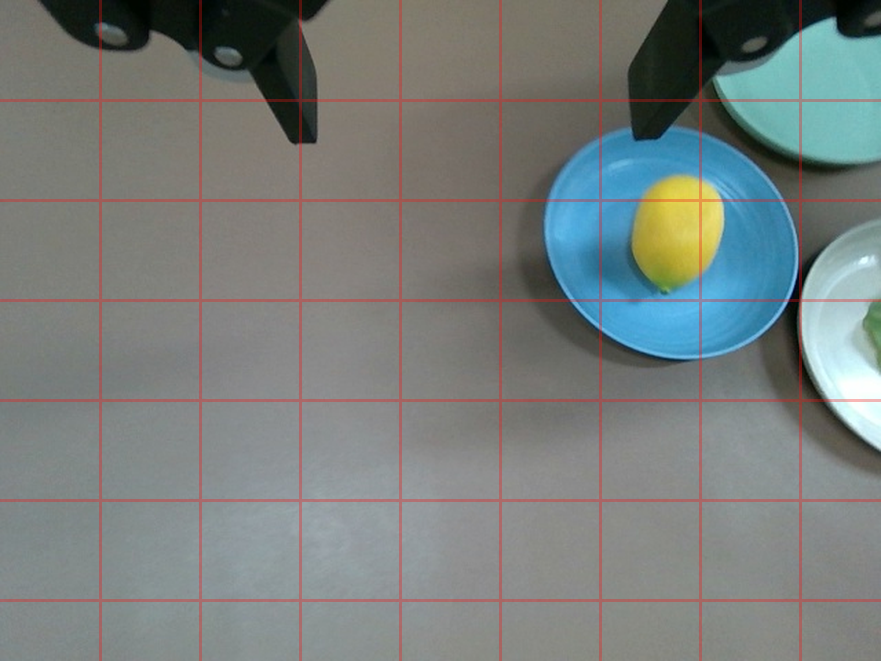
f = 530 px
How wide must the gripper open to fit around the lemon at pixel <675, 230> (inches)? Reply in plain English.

I'd say 2.4 inches.

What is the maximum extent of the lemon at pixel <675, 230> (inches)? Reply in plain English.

It's about 3.4 inches long.

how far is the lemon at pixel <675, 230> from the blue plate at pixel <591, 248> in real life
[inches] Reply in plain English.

About 2.7 inches, straight-line.

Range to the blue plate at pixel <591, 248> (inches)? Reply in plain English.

Approximately 17.1 inches.

